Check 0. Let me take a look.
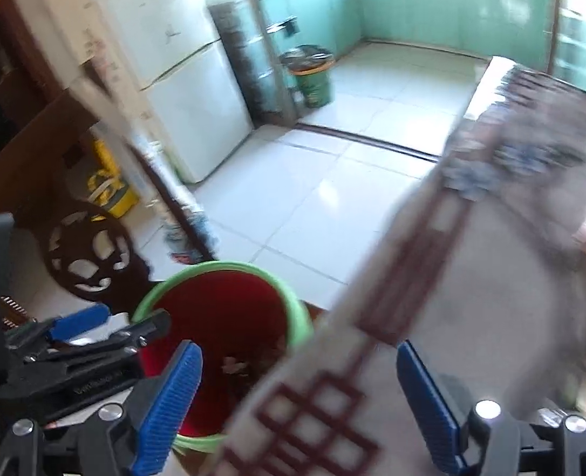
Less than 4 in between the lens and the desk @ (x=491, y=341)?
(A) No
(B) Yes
A
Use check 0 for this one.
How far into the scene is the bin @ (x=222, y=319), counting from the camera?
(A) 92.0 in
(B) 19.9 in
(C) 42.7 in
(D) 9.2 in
B
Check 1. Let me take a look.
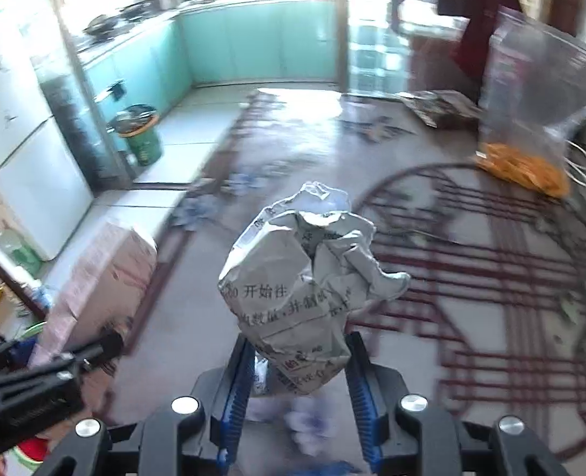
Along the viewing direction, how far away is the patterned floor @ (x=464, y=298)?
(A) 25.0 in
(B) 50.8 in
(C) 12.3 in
C
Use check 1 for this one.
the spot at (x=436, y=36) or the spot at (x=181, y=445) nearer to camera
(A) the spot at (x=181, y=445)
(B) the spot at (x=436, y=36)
A
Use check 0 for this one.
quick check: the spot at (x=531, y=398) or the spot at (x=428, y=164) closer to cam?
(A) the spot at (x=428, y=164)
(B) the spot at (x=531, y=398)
B
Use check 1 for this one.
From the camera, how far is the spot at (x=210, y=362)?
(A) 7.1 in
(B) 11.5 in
B
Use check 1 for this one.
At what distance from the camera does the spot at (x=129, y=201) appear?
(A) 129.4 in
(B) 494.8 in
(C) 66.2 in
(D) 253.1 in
C
